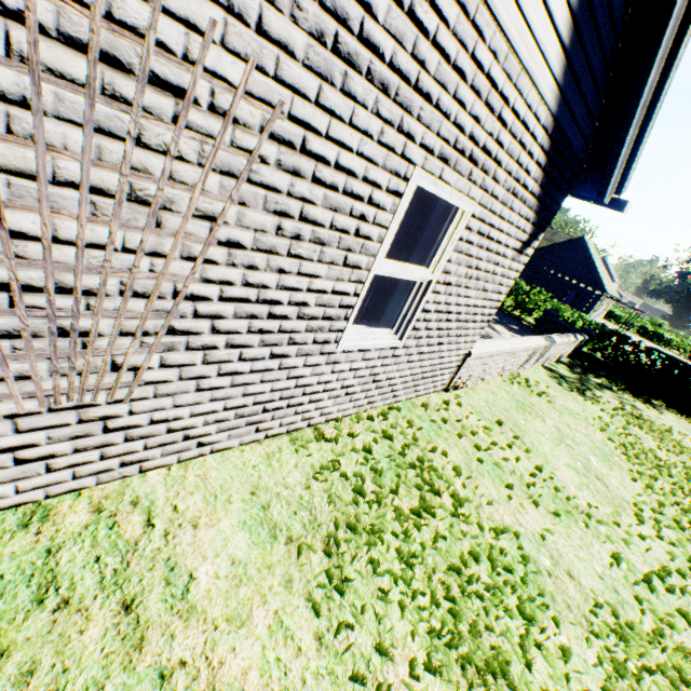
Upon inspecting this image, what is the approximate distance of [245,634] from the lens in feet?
6.14

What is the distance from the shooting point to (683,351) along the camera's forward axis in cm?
4697

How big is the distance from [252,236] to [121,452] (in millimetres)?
1642

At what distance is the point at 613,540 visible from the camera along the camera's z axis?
13.2ft

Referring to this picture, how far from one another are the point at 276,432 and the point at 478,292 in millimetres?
3008

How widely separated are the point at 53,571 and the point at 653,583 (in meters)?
5.40

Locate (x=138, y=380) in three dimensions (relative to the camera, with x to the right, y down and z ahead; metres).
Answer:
(-1.20, 0.20, 2.01)

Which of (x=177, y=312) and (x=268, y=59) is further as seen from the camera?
(x=177, y=312)

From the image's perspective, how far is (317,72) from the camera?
1.72m

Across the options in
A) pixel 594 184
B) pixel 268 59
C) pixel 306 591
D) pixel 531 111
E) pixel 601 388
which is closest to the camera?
pixel 268 59

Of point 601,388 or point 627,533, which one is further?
point 601,388

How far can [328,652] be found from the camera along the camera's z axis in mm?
1961

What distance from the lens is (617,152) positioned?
375cm

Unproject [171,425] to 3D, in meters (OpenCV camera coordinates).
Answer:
(-1.21, 0.56, 2.40)

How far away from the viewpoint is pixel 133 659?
5.34 feet

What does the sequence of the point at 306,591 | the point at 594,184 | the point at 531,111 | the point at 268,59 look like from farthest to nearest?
1. the point at 594,184
2. the point at 531,111
3. the point at 306,591
4. the point at 268,59

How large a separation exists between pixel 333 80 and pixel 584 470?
6.04 m

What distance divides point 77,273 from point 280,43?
1368mm

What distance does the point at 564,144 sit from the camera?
3.67 m

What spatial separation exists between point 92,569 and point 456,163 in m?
3.60

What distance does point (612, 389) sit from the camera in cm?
1061

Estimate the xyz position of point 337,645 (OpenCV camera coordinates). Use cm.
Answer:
(-5, 174, 201)

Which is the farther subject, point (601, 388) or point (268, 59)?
point (601, 388)
